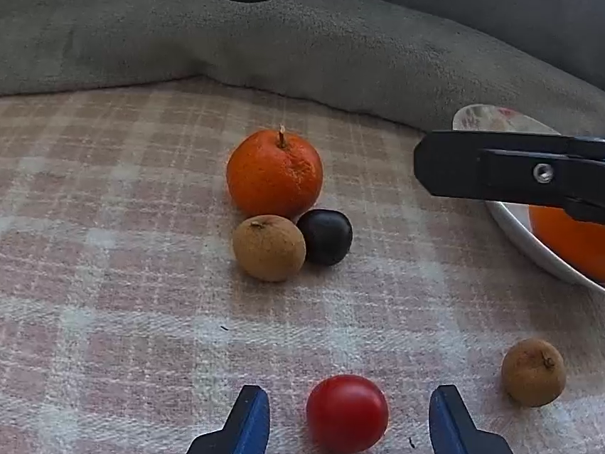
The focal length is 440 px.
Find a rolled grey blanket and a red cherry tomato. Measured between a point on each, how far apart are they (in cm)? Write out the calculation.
Rolled grey blanket: pixel (231, 18), depth ≈ 20.5 cm
Red cherry tomato: pixel (346, 414), depth ≈ 12.5 cm
Difference across the image ≈ 19.7 cm
Depth difference = 20.5 - 12.5 = 8.0 cm
Distance = sqrt(difference across the image^2 + depth difference^2) = sqrt(19.7^2 + 8.0^2) = 21.3 cm
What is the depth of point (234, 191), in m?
0.174
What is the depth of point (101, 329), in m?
0.131
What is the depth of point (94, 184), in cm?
16.6
